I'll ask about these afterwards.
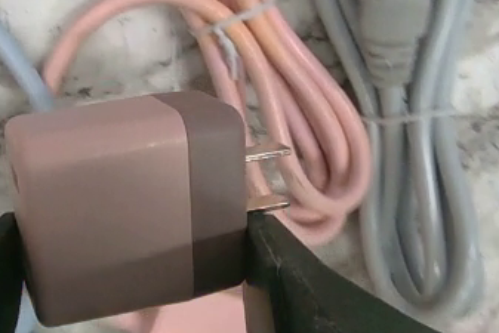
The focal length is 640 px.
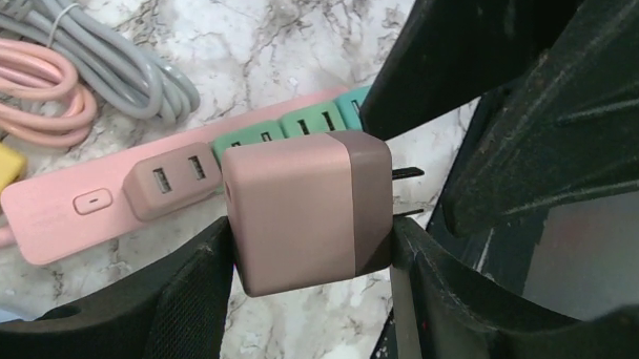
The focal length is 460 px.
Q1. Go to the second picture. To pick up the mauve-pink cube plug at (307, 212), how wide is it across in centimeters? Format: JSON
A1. {"estimate_cm": 4.5}

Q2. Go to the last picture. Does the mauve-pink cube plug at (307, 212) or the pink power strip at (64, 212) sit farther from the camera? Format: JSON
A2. {"estimate": "pink power strip"}

